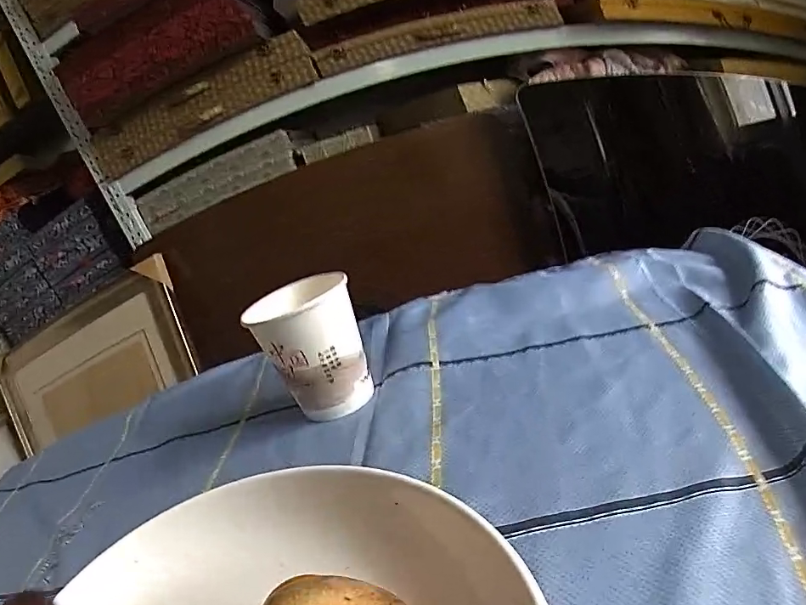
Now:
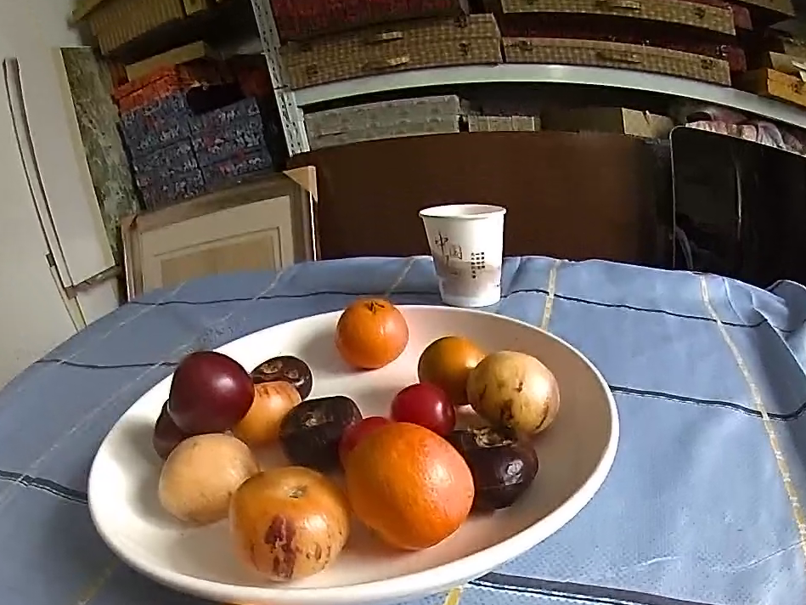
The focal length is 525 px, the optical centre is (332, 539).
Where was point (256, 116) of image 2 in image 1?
[89, 218]
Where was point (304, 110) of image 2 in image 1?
[133, 196]
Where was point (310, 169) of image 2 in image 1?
[156, 258]
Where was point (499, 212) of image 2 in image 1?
[340, 281]
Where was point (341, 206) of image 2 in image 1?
[200, 285]
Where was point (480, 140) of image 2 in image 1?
[320, 169]
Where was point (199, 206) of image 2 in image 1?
[61, 329]
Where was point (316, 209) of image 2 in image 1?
[174, 297]
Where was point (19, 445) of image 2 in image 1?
out of view
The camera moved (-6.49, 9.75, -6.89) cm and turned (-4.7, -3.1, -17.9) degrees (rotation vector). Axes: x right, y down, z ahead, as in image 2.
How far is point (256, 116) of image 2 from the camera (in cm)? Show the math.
In image 1: (89, 218)
Lens distortion: too large to triangulate
Depth by eye ≈ 108.9 cm
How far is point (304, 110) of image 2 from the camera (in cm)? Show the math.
In image 1: (133, 196)
Lens distortion: too large to triangulate
Depth by eye ≈ 101.4 cm
